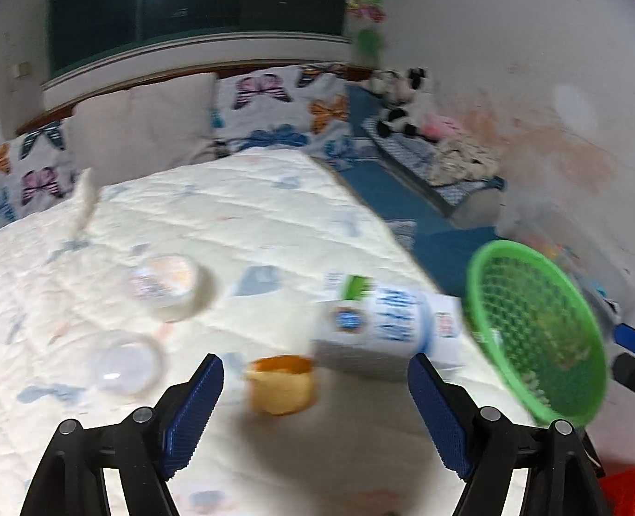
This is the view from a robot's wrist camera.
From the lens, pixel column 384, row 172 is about 121.4 centimeters away.
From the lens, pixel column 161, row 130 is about 82.7 centimeters away.
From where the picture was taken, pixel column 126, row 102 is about 75.0 centimeters away.
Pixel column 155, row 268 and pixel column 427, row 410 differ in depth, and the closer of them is pixel column 427, row 410.
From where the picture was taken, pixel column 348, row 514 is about 12.3 centimeters away.
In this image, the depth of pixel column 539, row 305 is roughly 35.7 centimeters.
